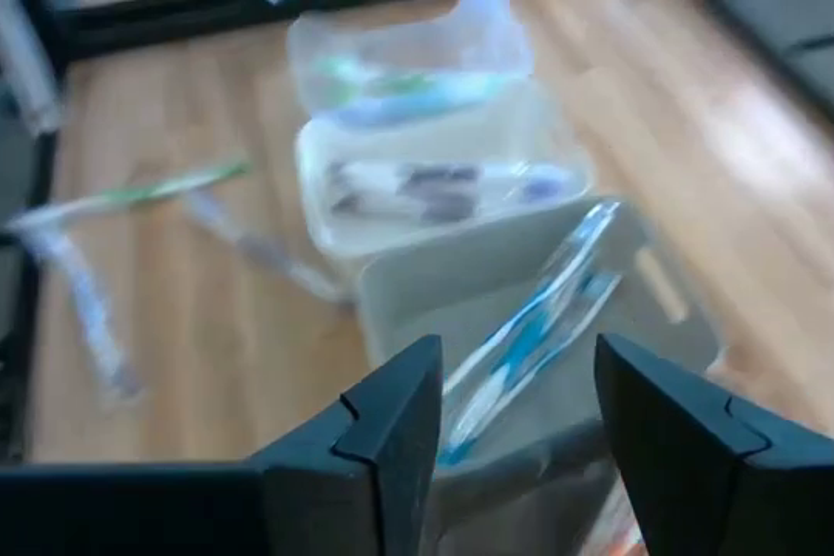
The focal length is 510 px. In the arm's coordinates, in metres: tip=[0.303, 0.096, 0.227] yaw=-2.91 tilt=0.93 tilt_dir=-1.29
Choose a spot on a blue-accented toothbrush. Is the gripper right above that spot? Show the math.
Blue-accented toothbrush: at (530, 334)
Going straight down, the gripper lands at: (521, 510)
Error right in the picture ≈ 0.008 m
Error up in the picture ≈ 0.100 m
Picture right, in the arm's axes = (cos(yaw), sin(yaw)) = (cos(-2.91), sin(-2.91)) = (-0.973, -0.230)
Picture up, in the arm's axes = (-sin(yaw), cos(yaw)) = (0.230, -0.973)
Move = error right * picture right + error up * picture up = 0.008 * (-0.973, -0.230) + 0.100 * (0.230, -0.973) = (0.015, -0.099) m
Goal = tip + move = (0.303, 0.096) + (0.015, -0.099) = (0.318, -0.003) m
Distance to move = sqrt(0.015^2 + (-0.099)^2) = 0.100 m
Lined up (within 0.02 m)? 0.100 >= 0.02, so no
